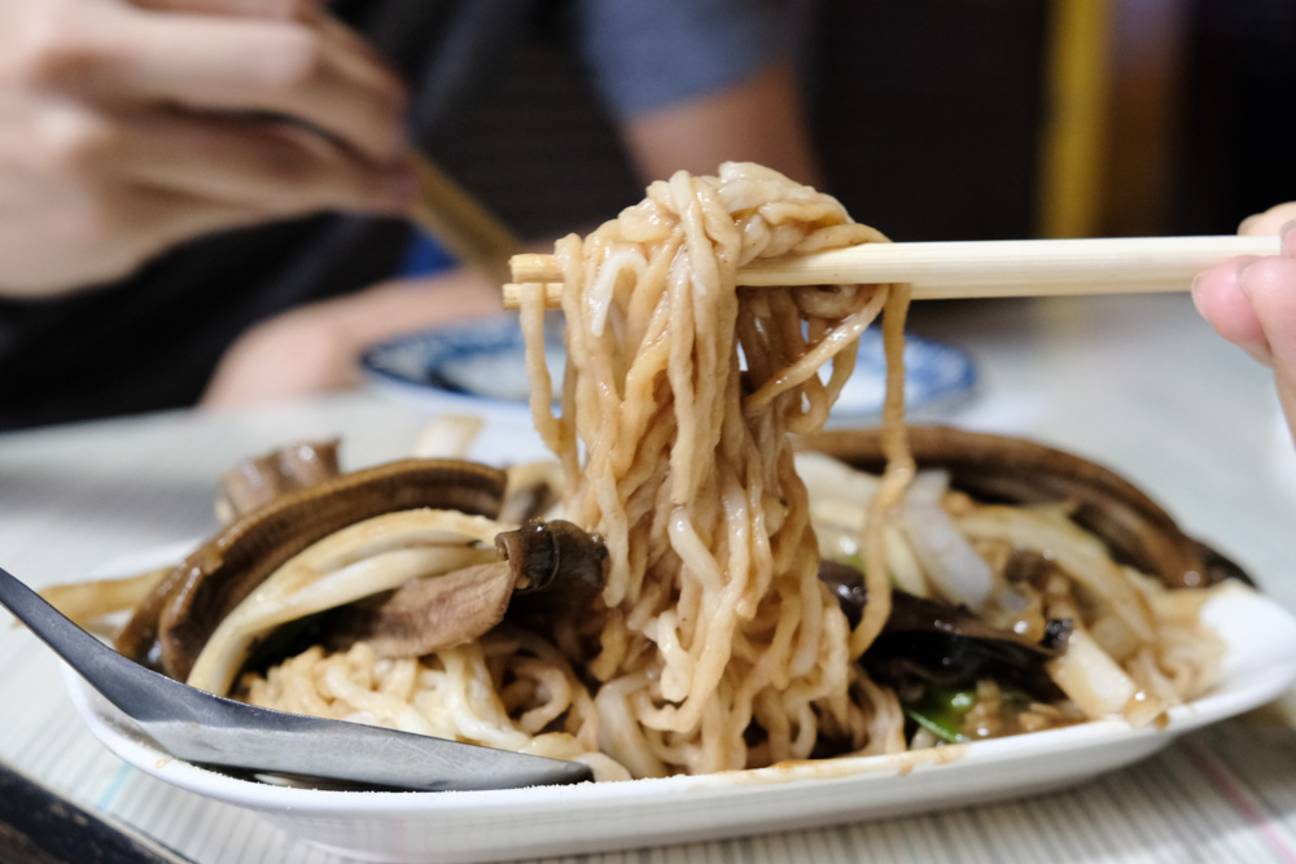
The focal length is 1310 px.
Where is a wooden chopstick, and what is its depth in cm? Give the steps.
Position in the image: (971, 266)
Opposite edges: (504, 286), (1277, 250)
Size in pixels = √((1277 - 504)² + (286 - 250)²) = 774 px
Actual size ≈ 13.2 cm
Distance = focal length × actual size / size in pixels = 1310 × 13.2 / 774 = 22.3 cm
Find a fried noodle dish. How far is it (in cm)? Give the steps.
Position in the image: (697, 544)
Opposite edges: (53, 599), (1215, 553)
Size in pixels = √((1215 - 53)² + (599 - 553)²) = 1163 px
Actual size ≈ 20.7 cm
Distance = focal length × actual size / size in pixels = 1310 × 20.7 / 1163 = 23.3 cm
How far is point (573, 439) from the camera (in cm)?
23.2
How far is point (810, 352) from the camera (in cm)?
22.5
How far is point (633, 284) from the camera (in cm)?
22.2
